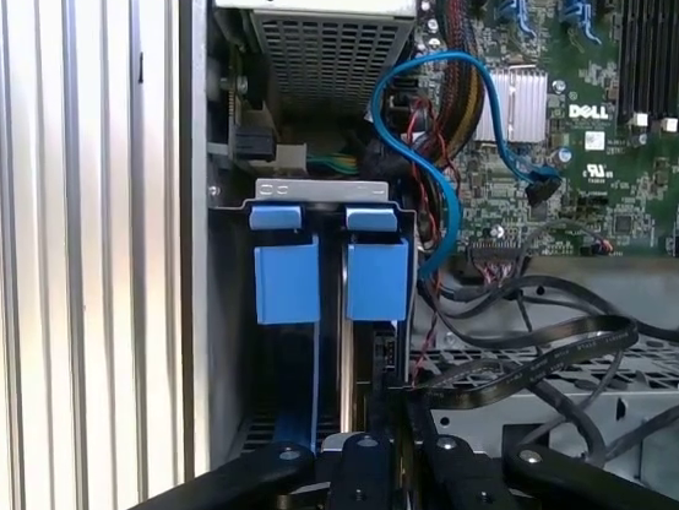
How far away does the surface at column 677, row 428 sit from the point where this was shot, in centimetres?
21.2 centimetres
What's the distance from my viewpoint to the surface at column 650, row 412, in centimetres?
22.9 centimetres
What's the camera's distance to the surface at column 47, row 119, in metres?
0.292 metres
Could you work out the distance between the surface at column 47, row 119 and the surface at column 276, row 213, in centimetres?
21.4 centimetres
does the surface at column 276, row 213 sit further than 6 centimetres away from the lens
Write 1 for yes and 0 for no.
1
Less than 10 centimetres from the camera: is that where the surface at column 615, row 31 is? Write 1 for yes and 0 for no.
0
